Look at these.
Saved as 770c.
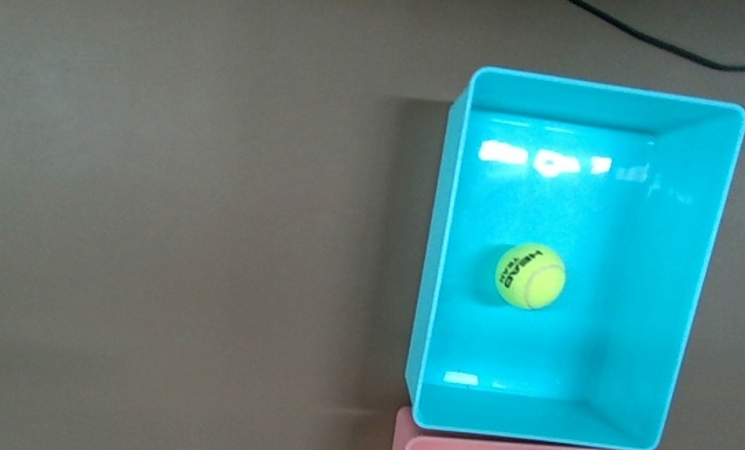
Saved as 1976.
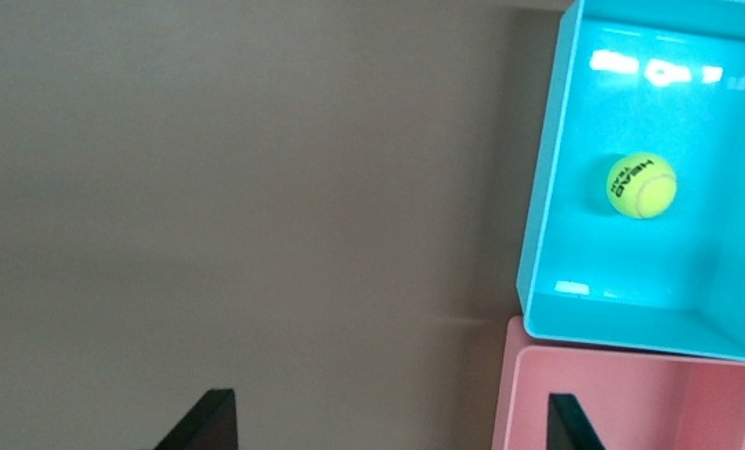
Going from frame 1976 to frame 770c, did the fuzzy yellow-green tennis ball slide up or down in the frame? down
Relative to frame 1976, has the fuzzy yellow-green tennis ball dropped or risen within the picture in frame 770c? dropped
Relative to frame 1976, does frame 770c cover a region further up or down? up
